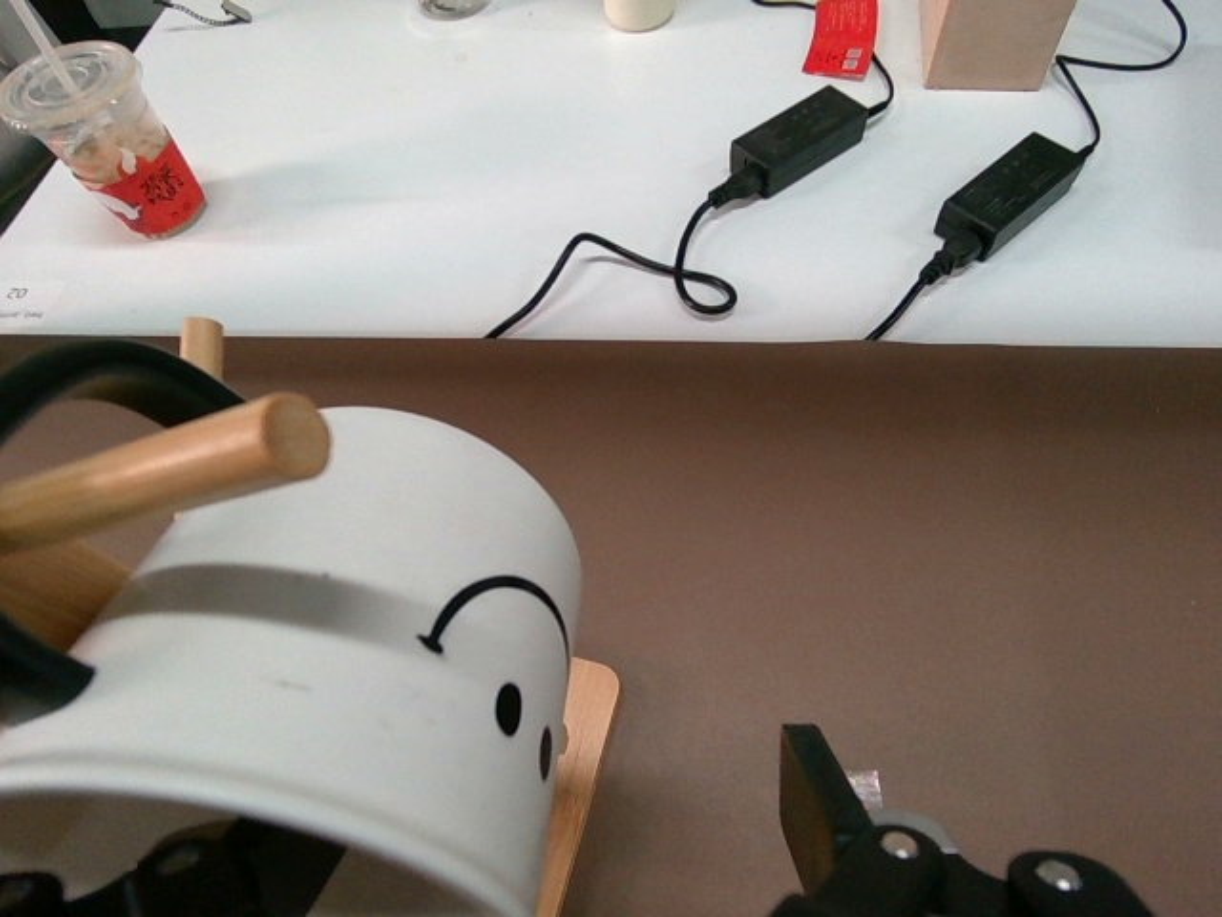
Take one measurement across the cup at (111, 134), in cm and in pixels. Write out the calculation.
Actual span: about 8.1 cm
Edges: (76, 177), (144, 97)
Span in pixels = sqrt((144 - 76)^2 + (177 - 97)^2) = 105 px
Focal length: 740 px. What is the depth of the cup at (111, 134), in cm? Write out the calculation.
Distance from the camera = focal length * actual span / span in pixels = 740 * 8.1 / 105 = 57.1 cm
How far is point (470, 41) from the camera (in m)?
0.72
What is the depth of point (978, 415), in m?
0.46
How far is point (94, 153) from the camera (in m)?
0.55
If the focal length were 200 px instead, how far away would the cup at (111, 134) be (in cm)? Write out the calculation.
Distance from the camera = focal length * actual span / span in pixels = 200 * 8.1 / 105 = 15.4 cm
